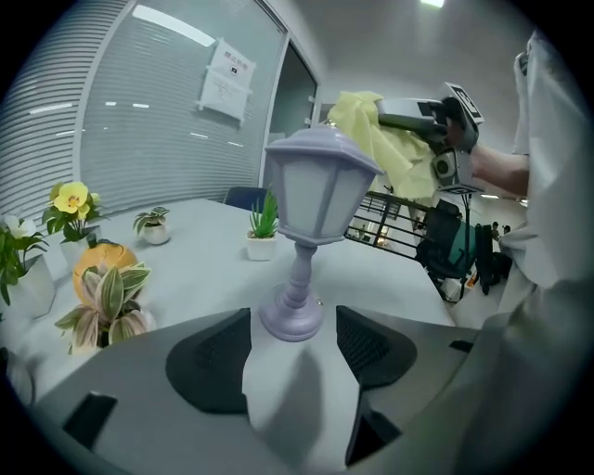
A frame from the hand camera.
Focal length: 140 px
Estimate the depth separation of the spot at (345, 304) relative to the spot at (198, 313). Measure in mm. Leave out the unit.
55
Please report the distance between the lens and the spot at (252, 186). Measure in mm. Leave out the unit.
1067
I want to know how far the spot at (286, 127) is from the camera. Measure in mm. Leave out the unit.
1613
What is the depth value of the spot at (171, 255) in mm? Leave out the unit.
204
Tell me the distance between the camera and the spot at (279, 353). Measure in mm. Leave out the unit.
110
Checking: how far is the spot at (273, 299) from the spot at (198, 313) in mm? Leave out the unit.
90
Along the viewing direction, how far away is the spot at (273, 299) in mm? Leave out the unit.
149
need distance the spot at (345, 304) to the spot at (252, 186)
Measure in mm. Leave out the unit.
1112
